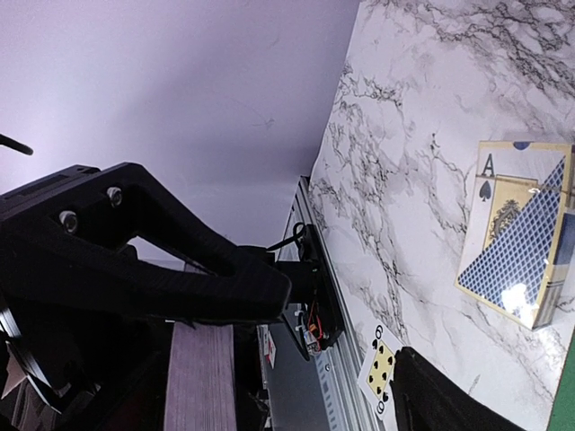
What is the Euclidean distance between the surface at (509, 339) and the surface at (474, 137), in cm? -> My estimate is 13.4 cm.
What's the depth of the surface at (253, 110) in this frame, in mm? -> It's roughly 497 mm from the lens.
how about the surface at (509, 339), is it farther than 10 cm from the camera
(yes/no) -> Yes
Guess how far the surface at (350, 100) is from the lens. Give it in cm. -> 38.8 cm from the camera.
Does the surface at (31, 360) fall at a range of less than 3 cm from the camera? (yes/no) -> No
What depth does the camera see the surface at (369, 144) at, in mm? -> It's roughly 333 mm from the lens.
